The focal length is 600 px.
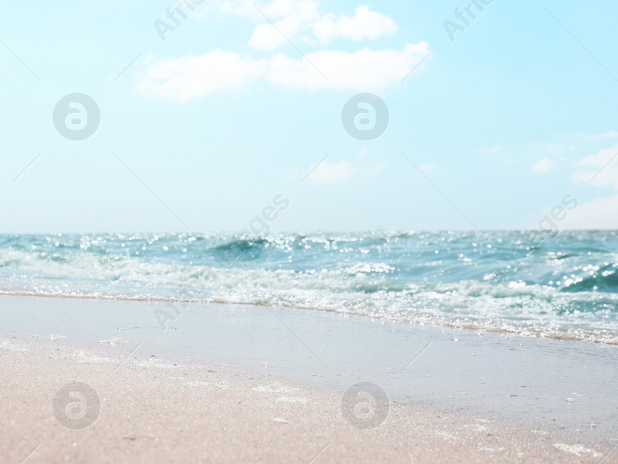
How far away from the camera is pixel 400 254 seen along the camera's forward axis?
1977cm

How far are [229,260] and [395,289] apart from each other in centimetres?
1146

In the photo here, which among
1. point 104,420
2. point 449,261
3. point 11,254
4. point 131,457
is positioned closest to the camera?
point 131,457

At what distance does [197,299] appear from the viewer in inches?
341

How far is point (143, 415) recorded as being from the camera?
8.81 feet

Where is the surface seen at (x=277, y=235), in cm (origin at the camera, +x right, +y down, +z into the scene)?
(-212, 26, 3824)

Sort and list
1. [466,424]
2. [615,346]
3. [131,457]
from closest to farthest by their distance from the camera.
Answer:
[131,457]
[466,424]
[615,346]

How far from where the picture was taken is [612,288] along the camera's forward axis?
12.4 m

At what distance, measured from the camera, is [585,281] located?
1292 cm

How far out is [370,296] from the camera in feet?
33.6

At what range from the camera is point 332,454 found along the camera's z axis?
2458mm

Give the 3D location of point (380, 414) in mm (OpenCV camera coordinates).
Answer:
(361, 965, 3206)

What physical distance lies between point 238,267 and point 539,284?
26.7 ft

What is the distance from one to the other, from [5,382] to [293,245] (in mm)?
24174

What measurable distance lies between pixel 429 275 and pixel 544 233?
28.9 metres

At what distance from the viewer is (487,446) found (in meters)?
2.82

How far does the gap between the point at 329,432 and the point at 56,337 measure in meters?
3.02

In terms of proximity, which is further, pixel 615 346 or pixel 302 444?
pixel 615 346

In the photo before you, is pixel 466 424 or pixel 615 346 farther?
pixel 615 346

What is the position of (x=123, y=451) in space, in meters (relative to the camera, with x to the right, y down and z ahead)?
(-0.71, 0.84, 2.19)

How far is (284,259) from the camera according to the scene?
21.0 meters

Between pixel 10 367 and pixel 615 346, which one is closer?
pixel 10 367

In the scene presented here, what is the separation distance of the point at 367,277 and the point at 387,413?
11.4 metres
